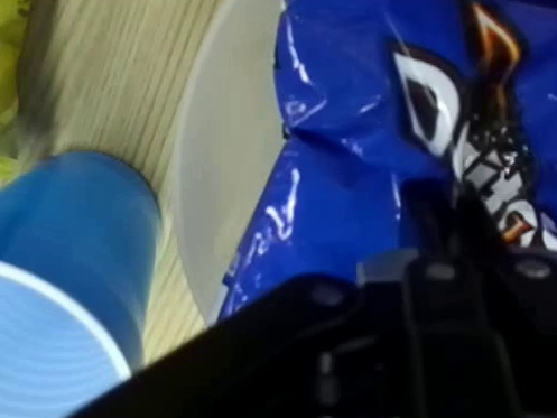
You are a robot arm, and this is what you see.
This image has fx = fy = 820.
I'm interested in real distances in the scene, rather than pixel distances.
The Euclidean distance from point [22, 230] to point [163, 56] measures 9.8 cm.
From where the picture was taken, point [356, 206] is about 15.9 cm away.
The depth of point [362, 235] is 16.0 cm.
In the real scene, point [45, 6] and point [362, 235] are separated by 18.3 cm, point to point.
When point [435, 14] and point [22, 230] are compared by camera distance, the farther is point [22, 230].
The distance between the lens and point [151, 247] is 30.0 cm.
